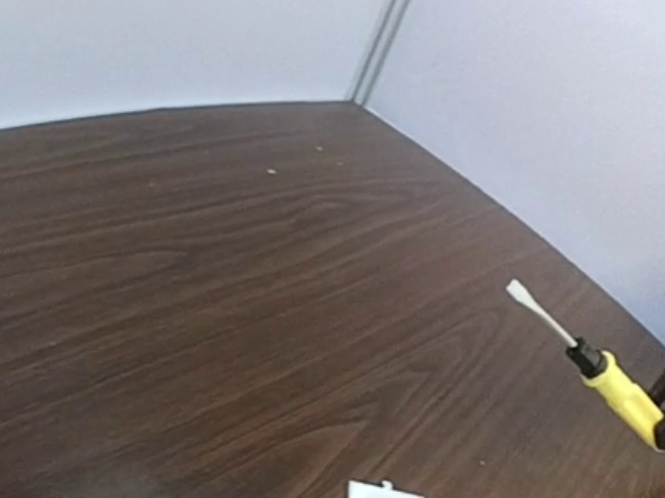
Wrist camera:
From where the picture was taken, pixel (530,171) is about 74.2 cm away.
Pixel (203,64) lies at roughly 64.8 cm from the camera.
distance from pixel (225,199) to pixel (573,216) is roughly 49.9 cm
